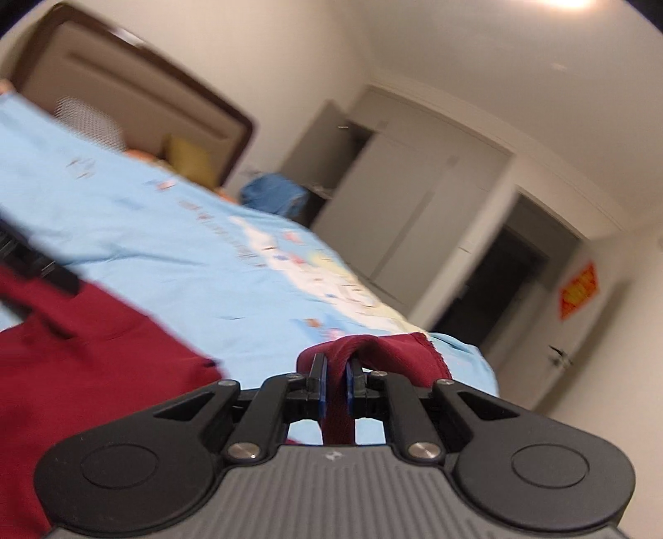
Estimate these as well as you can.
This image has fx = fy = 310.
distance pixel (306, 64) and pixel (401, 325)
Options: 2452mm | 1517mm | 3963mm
2452mm
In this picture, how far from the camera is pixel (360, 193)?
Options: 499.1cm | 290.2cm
290.2cm
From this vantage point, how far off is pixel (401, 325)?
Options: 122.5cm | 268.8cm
122.5cm
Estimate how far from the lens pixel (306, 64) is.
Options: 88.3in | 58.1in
88.3in
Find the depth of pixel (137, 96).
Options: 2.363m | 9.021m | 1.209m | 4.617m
1.209m
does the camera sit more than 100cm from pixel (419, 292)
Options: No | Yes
Yes
